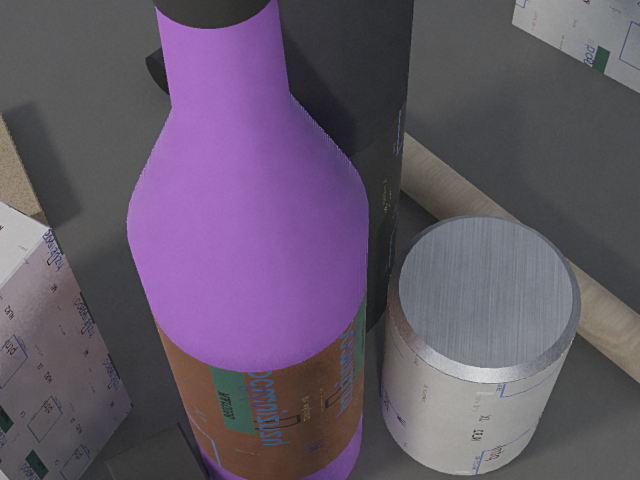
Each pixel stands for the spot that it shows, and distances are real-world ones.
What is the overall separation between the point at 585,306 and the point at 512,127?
0.129 m

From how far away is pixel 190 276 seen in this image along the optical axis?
11.67 inches

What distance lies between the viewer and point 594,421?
479mm

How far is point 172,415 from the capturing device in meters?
0.485

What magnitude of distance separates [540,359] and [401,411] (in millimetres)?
82

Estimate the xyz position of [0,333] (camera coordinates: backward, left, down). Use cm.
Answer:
(-35.4, 11.0, 3.2)

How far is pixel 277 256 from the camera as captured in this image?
0.954 feet

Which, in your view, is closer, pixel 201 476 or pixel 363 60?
pixel 363 60

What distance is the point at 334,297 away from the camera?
313 millimetres

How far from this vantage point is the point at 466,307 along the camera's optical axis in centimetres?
38.8

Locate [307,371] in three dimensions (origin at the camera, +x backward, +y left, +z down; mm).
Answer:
(-342, 4, 44)

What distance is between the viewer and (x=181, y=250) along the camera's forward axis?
0.293 meters

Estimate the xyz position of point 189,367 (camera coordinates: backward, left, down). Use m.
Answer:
(-0.346, 0.044, 0.043)

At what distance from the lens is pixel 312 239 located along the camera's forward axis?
0.966 ft

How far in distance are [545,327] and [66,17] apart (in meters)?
0.377

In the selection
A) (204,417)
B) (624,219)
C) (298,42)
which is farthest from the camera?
(624,219)

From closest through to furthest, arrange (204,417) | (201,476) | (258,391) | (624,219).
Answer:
(258,391), (204,417), (201,476), (624,219)

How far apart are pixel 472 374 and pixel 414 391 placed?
0.040m

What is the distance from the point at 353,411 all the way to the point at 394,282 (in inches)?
2.24

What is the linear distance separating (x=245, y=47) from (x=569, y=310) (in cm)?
19.8

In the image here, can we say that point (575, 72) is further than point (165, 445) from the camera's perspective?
Yes

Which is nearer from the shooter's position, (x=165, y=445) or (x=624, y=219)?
(x=165, y=445)

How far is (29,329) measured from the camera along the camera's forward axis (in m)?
0.370
